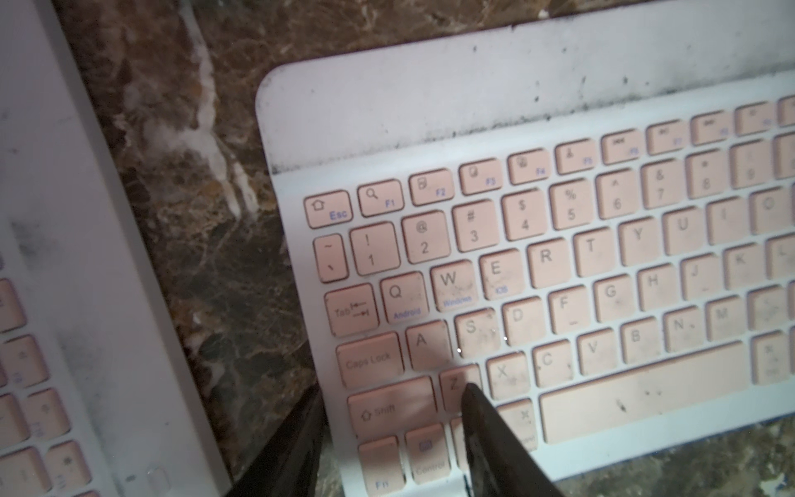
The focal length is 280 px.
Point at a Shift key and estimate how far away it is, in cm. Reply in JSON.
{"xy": [393, 408], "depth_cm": 9.2}
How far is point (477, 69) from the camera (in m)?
0.088
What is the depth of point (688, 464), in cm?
11.3
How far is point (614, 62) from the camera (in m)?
0.092
